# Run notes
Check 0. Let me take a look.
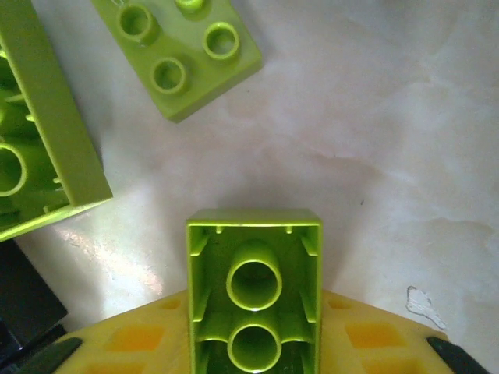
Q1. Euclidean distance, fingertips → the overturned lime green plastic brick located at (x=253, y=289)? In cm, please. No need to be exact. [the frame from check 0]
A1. 2

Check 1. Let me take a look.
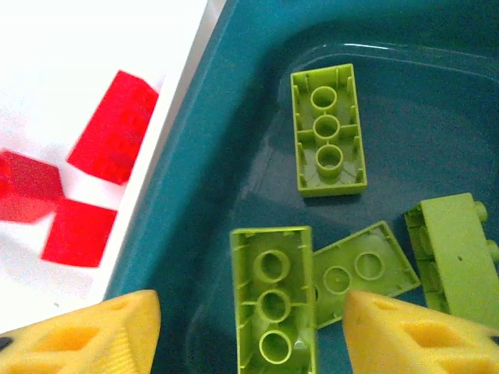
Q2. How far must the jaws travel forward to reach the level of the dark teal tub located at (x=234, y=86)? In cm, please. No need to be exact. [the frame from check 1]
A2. 9

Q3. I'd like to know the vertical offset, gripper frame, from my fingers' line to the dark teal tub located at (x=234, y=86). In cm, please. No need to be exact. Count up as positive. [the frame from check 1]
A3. 5

